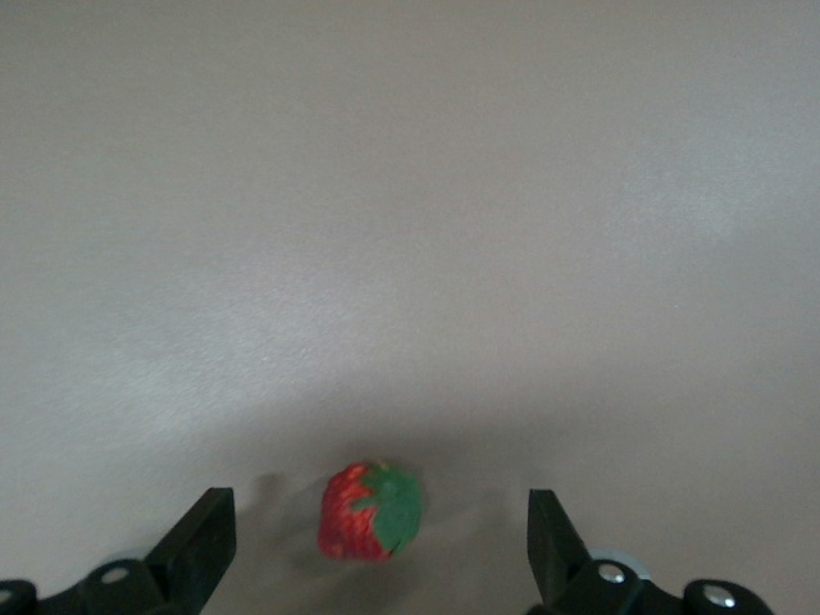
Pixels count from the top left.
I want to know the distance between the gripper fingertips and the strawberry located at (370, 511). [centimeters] 0.9 cm.
